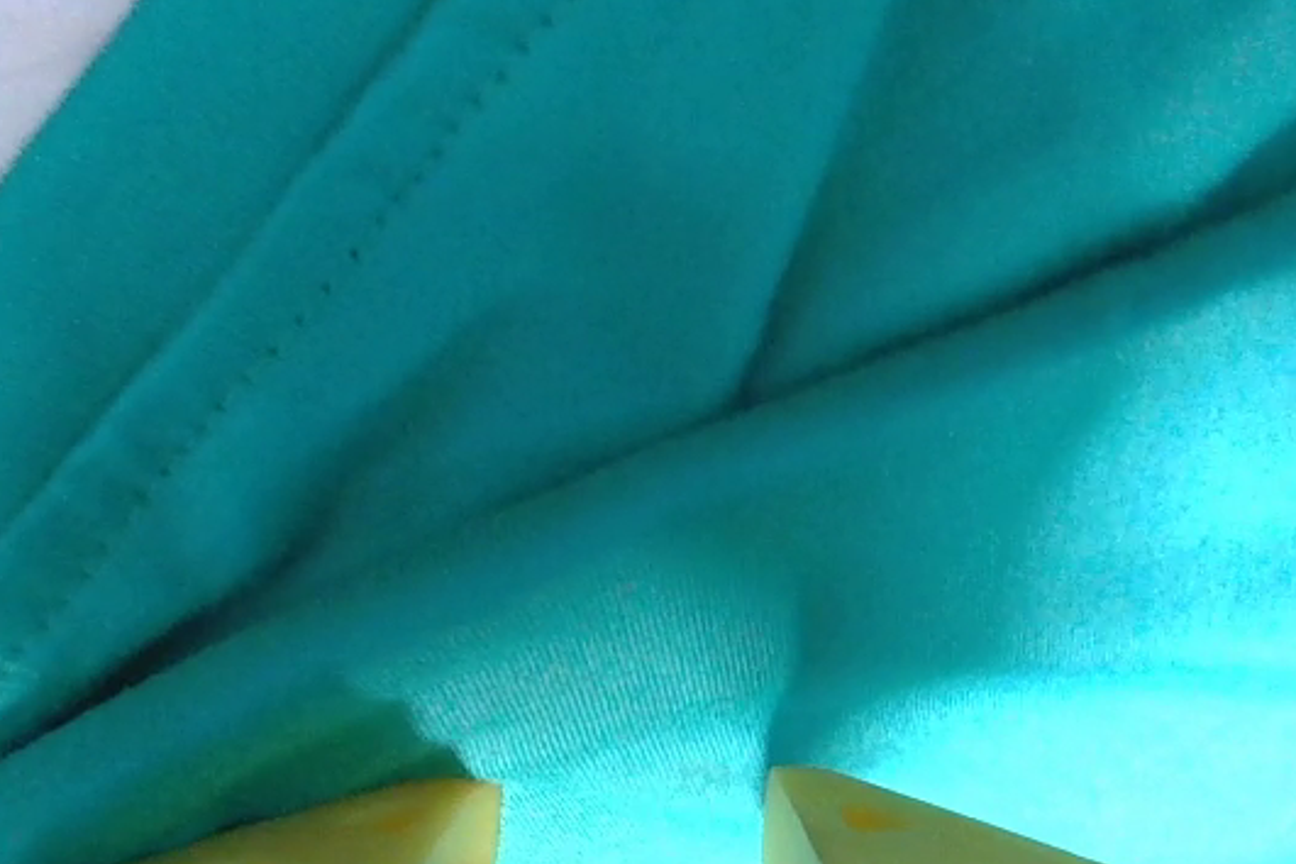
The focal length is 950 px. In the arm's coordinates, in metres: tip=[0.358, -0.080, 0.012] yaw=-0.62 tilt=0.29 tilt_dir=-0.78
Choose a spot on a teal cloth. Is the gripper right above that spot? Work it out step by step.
Teal cloth: pixel (611, 350)
Where the gripper would land: (620, 813)
Error right in the picture ≈ 0.001 m
Error up in the picture ≈ 0.047 m
Picture right, in the arm's axes = (cos(yaw), sin(yaw)) = (cos(-0.62), sin(-0.62)) = (0.814, -0.581)
Picture up, in the arm's axes = (-sin(yaw), cos(yaw)) = (0.581, 0.814)
Move = error right · picture right + error up · picture up = 0.001 · (0.814, -0.581) + 0.047 · (0.581, 0.814) = (0.028, 0.038) m
New position = tip + move = (0.358, -0.080) + (0.028, 0.038) = (0.386, -0.042) m
Length of the move = √(0.028² + 0.038²) = 0.047 m
Lined up (within 0.02 m)? 0.047 ≥ 0.02, so no
